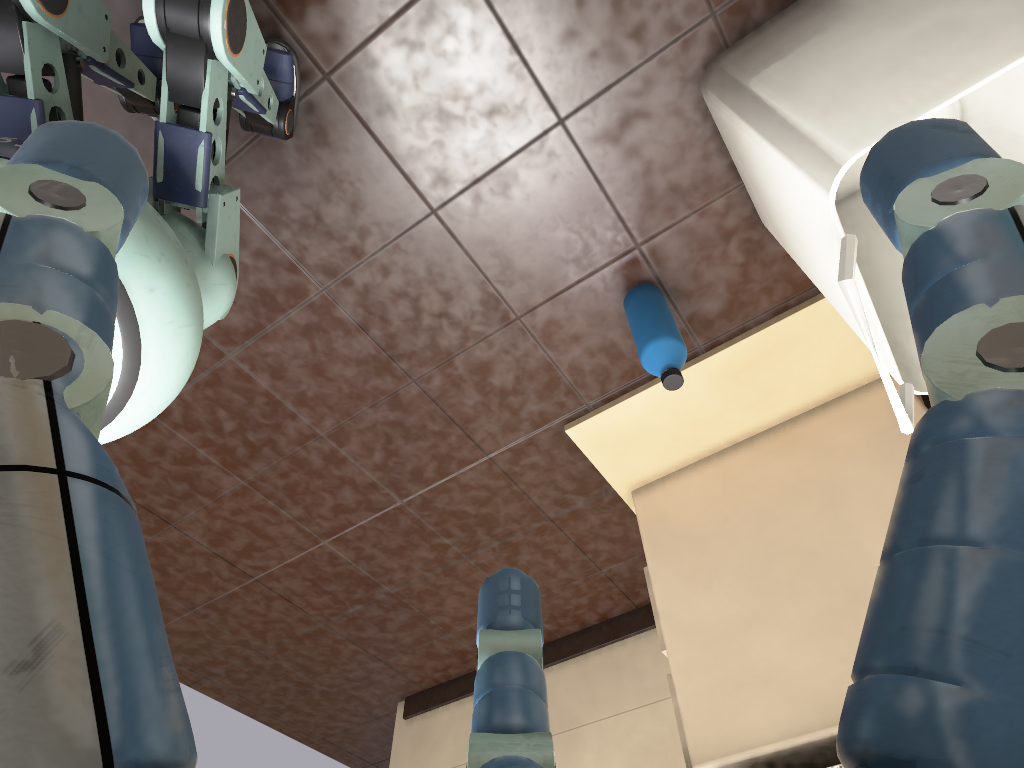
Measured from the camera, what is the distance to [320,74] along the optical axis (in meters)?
1.092

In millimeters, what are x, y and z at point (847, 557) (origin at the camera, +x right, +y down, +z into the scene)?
(660, 341, 1229)

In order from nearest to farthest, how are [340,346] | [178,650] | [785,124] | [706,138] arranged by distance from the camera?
[785,124]
[706,138]
[340,346]
[178,650]

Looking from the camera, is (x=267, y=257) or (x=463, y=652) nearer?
(x=267, y=257)

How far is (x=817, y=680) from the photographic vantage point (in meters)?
1.114

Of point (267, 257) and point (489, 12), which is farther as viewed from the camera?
point (267, 257)

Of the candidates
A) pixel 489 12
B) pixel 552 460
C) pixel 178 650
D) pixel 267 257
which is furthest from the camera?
pixel 178 650

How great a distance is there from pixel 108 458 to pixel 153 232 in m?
0.690

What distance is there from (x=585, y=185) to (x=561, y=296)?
24.6 centimetres

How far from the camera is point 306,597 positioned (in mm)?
2003

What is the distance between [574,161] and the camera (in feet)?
3.891

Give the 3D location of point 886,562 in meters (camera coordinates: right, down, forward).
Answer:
(0.036, 0.017, 0.060)

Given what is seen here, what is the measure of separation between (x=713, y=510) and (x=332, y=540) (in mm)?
1078

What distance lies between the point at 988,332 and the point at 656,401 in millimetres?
1463

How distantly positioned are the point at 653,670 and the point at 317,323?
4.643ft

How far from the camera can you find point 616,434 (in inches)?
61.52

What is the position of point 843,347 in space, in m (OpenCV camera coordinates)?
(0.750, -0.083, 1.413)

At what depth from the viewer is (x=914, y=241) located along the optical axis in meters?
0.089

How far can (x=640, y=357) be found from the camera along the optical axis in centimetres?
119.7

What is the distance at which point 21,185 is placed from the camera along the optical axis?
0.086 meters

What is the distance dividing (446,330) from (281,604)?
1.198 metres

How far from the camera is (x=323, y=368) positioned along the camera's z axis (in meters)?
1.467

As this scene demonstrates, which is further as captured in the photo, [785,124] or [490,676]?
[785,124]
